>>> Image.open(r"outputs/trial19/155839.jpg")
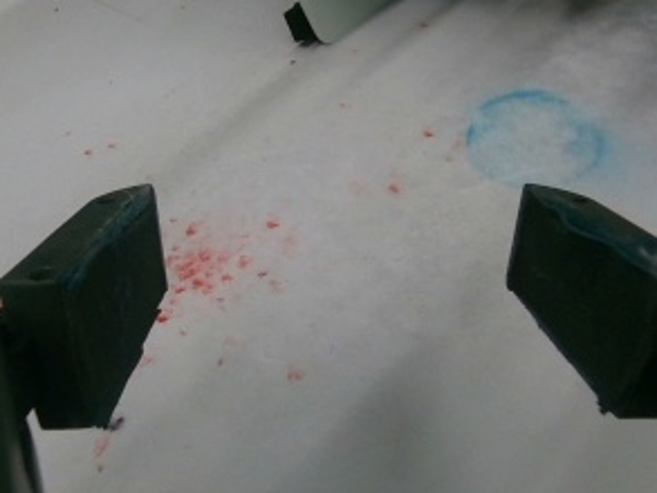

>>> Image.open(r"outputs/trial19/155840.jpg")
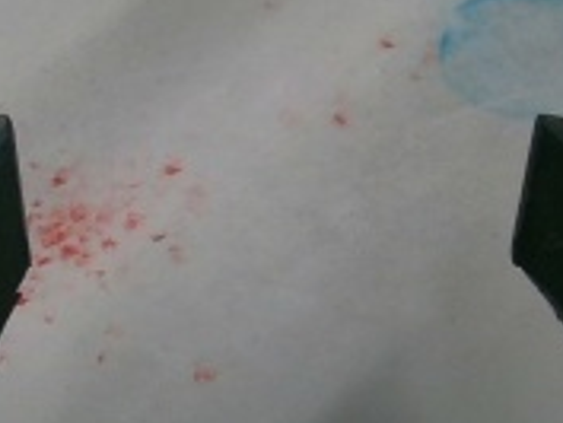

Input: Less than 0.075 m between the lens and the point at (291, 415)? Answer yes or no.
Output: No
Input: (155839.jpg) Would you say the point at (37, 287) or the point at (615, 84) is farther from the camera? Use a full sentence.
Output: Of the point at (37, 287) and the point at (615, 84), the camera is farther from the point at (615, 84).
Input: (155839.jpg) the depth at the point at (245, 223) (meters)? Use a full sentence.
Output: The scene depth at the point at (245, 223) is 0.185 m.
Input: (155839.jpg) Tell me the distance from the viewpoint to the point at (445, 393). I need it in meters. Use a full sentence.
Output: From the lens, the point at (445, 393) is about 0.136 m away.
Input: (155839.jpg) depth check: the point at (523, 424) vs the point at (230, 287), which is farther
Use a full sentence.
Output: Depth comparison of the point at (523, 424) and the point at (230, 287): the farther is the point at (230, 287).
